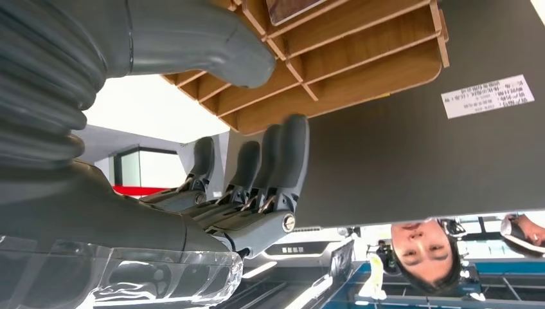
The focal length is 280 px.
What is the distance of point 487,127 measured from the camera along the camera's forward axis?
248 mm

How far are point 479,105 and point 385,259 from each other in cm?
203.7

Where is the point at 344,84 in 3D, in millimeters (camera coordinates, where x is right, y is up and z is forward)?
(62, 63, 235)

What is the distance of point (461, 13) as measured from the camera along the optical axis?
0.30 m

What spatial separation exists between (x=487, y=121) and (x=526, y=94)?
1.50 inches

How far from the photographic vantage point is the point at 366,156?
0.29 m

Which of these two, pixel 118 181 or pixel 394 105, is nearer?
pixel 394 105

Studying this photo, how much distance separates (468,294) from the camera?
3.47 metres

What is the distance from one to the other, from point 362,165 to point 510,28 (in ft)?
0.65

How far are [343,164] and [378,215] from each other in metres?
0.07

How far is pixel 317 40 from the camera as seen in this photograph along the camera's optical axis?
0.631 ft

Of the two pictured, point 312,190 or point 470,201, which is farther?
point 312,190

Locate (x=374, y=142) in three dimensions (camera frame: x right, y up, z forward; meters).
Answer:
(0.109, 0.016, 0.293)

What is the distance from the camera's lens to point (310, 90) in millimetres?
234

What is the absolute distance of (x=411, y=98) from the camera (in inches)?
11.46

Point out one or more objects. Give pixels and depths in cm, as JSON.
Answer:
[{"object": "white sticker", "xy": [488, 97], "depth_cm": 25.7}]

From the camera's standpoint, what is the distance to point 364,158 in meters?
0.29

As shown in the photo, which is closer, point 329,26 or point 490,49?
point 329,26
